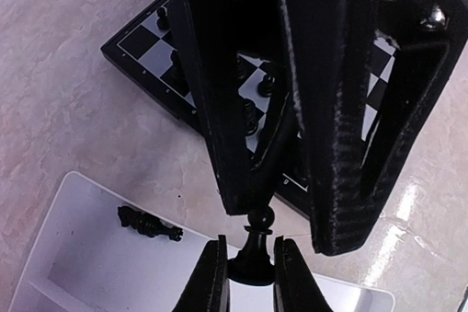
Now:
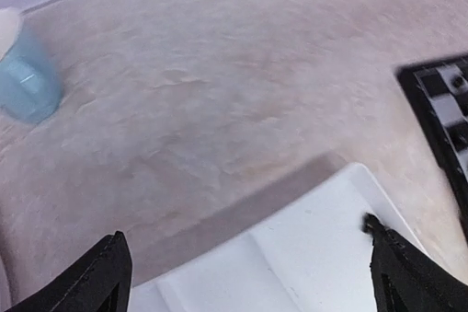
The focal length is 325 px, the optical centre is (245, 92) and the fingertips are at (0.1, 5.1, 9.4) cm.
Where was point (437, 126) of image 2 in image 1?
[155, 82]
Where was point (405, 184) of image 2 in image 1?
[147, 157]
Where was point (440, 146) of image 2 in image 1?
[169, 98]
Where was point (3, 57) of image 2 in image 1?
out of view
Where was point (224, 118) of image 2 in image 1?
out of view
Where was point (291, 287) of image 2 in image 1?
[96, 306]
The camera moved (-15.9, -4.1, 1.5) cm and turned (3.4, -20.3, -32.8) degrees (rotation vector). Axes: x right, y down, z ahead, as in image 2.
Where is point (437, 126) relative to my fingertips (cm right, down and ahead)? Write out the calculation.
Same point in image 1: (155, 82)
Lens distortion: too large to triangulate
Depth by eye ≈ 27.9 cm
Right of the camera ≈ 18.7 cm
Down from the camera ≈ 3.3 cm
Offset = (right, down, depth) − fingertips = (18.7, 3.3, 27.9) − (0.1, 5.1, 9.4) = (18.6, -1.8, 18.5) cm
If I closed now, would that point be between the fingertips? no
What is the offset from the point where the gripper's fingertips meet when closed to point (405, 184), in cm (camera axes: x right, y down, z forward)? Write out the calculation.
Same point in image 1: (147, 157)
Lens distortion: too large to triangulate
Depth by eye ≈ 26.8 cm
Right of the camera ≈ 14.7 cm
Down from the camera ≈ 8.5 cm
Offset = (right, down, depth) − fingertips = (14.7, 8.5, 26.8) − (0.1, 5.1, 9.4) = (14.6, 3.4, 17.4) cm
If I closed now, would that point be between the fingertips? no
